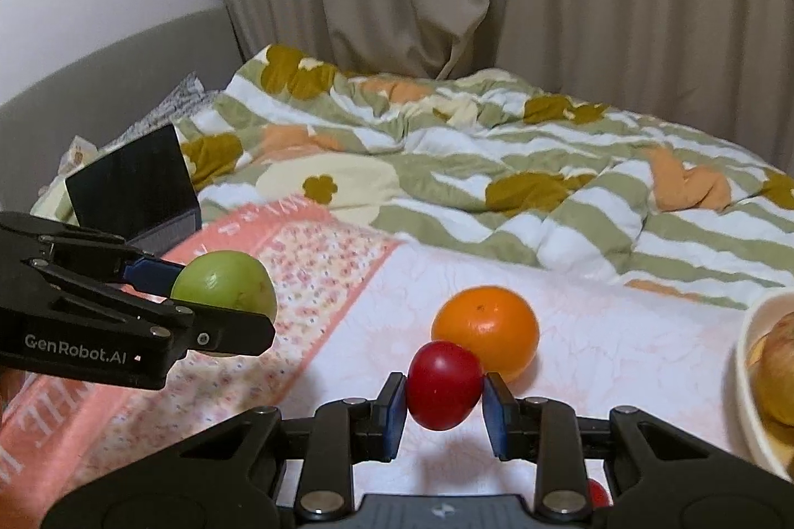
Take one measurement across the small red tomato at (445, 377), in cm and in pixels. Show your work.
True span ≈ 3.0 cm
Edge pixels: (439, 430), (449, 343)
Apparent span = √((449 − 439)² + (430 − 343)²) = 88 px
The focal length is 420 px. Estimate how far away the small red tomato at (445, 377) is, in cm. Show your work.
Distance from the camera = focal length × true span / apparent span = 420 × 3.0 / 88 = 14.3 cm
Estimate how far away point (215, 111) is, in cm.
93.0
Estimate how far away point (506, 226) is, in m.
0.585
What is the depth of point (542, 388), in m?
0.231
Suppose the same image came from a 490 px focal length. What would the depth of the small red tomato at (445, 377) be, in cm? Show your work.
Distance from the camera = focal length × true span / apparent span = 490 × 3.0 / 88 = 16.7 cm
